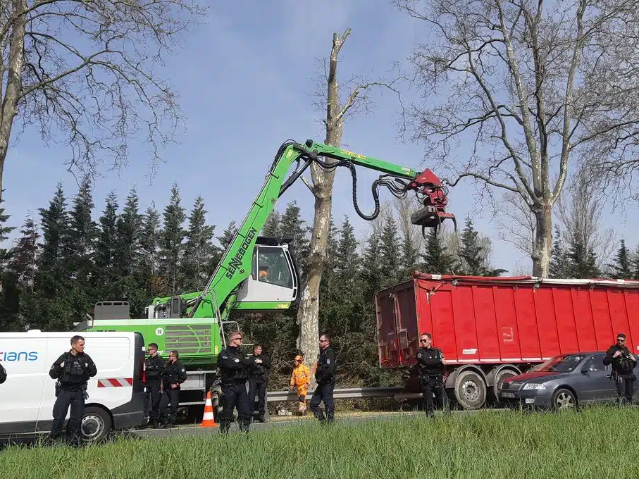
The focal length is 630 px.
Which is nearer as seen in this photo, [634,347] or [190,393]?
[190,393]

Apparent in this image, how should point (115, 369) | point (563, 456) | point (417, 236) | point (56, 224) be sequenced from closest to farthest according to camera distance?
point (563, 456), point (115, 369), point (56, 224), point (417, 236)

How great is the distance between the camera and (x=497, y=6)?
2056cm

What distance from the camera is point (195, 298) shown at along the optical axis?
554 inches

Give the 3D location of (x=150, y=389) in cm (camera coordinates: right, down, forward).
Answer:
(-343, 304, 1288)

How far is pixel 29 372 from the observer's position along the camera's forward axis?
10.1 m

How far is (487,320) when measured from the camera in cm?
1513

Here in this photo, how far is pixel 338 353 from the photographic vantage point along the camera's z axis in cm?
2461

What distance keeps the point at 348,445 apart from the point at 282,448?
2.32 feet

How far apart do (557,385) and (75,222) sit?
2735 cm

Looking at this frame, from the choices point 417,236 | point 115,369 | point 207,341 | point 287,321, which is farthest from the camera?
point 417,236

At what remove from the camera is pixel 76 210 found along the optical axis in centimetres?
3311

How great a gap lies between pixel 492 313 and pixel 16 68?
41.4 ft

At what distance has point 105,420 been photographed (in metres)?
10.1

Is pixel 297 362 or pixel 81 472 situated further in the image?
pixel 297 362

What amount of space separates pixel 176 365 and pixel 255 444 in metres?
6.46

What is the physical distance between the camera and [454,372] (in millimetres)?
14368

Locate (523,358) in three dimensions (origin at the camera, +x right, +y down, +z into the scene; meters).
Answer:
(4.99, 2.92, 15.17)

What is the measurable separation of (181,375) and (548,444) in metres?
8.28

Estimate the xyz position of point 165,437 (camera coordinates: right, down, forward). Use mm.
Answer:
(-1984, 2555, 8154)

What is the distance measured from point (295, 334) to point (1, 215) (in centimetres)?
1842

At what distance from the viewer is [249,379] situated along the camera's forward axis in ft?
41.1

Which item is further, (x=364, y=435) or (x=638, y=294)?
(x=638, y=294)
